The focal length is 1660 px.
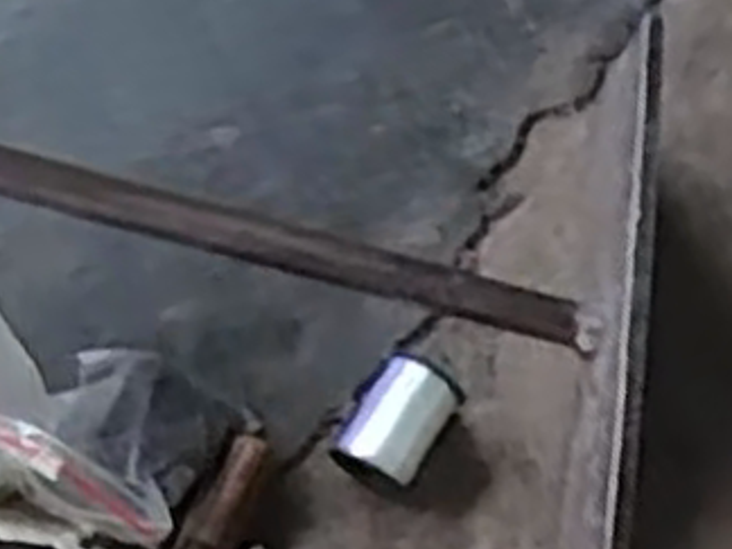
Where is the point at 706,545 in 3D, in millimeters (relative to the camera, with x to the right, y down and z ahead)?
(143, 114, 692)

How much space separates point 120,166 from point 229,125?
0.052 m

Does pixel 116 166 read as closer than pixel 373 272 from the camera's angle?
No

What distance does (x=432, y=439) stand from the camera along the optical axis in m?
0.694

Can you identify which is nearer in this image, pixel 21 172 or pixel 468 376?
pixel 21 172

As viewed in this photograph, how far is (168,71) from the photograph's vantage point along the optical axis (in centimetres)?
76.4

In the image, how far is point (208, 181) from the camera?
29.35 inches

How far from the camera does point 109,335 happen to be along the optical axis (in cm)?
71.8

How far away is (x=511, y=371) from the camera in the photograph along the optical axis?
28.45 inches

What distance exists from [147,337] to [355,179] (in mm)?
119

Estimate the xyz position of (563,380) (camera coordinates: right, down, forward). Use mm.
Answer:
(86, 46, 721)

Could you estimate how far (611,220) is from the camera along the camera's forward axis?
0.745 metres

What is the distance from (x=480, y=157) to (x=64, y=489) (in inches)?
9.95

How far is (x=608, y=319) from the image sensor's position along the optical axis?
659mm

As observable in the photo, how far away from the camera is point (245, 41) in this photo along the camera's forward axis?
2.525ft

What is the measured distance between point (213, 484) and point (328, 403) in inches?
2.60

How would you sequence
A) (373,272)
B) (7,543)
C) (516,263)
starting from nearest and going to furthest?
(7,543) → (373,272) → (516,263)

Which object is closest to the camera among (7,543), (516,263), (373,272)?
(7,543)

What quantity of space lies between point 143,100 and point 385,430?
19.7 cm

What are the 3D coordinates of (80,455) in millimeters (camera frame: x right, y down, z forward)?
(-105, 66, 617)

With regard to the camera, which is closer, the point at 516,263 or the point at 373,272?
the point at 373,272

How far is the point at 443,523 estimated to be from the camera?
27.48 inches

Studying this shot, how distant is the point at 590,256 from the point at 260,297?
15.0cm
